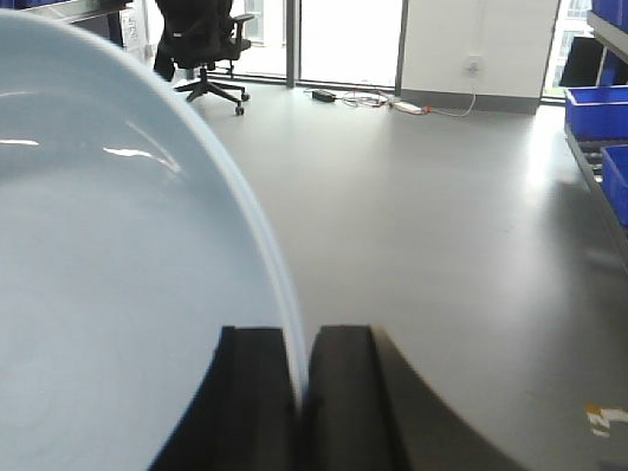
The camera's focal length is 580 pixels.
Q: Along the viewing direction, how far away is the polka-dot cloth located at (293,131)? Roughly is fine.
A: can't see any polka-dot cloth
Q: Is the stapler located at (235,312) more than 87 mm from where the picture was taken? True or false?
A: can't see any stapler
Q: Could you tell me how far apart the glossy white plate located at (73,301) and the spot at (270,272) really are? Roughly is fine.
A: approximately 63 mm
